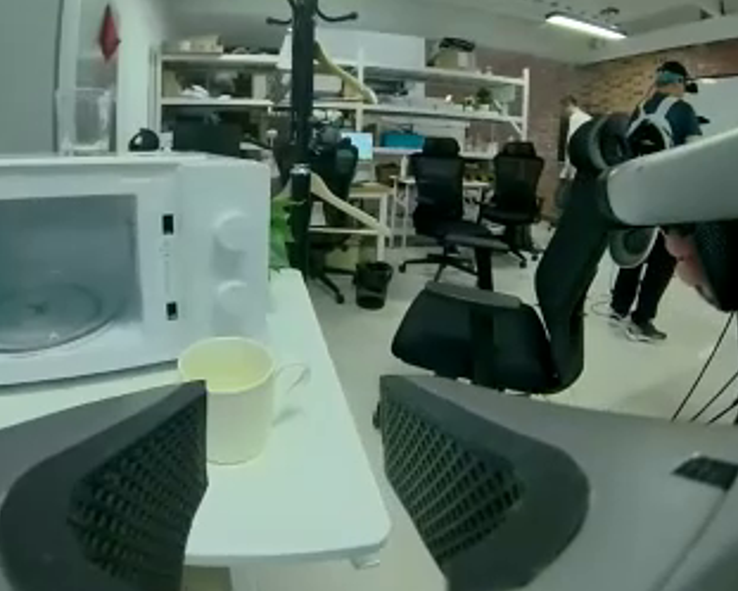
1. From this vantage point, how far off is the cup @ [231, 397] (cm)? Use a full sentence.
The cup @ [231, 397] is at a depth of 27.7 cm.
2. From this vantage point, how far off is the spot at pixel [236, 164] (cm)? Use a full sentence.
The spot at pixel [236, 164] is at a depth of 33.0 cm.
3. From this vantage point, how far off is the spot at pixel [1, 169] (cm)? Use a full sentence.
The spot at pixel [1, 169] is at a depth of 20.6 cm.
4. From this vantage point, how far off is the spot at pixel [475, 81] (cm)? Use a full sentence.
The spot at pixel [475, 81] is at a depth of 358.1 cm.
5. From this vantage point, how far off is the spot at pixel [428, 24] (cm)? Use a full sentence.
The spot at pixel [428, 24] is at a depth of 341.7 cm.
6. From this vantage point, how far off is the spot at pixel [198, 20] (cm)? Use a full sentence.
The spot at pixel [198, 20] is at a depth of 267.0 cm.
